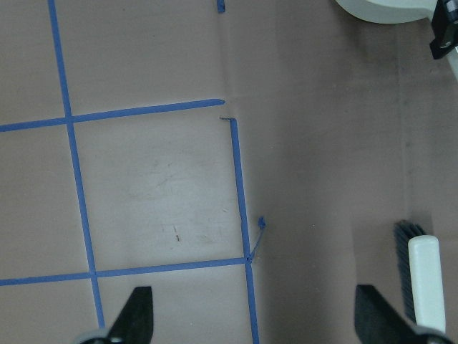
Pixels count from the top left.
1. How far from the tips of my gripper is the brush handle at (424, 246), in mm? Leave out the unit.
366
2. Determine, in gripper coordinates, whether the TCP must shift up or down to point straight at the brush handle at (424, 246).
down
